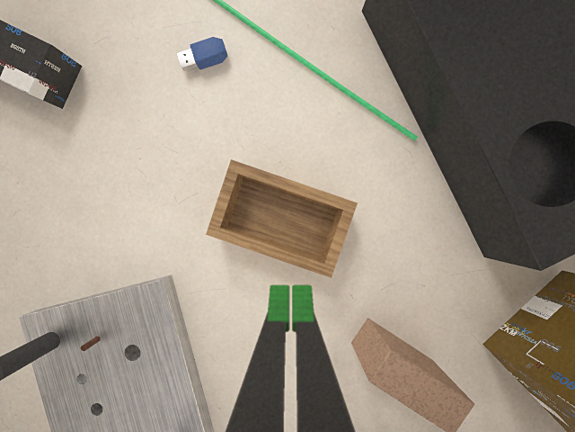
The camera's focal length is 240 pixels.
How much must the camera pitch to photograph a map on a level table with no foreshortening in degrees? 1 deg
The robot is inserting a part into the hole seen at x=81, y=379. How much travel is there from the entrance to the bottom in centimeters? 0.3 cm
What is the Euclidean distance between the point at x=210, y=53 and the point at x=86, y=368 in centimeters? 25.7 cm
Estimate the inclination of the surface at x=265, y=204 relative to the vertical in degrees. 90 deg
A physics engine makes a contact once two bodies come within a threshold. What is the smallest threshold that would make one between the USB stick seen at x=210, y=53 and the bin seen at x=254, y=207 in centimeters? 8.2 cm
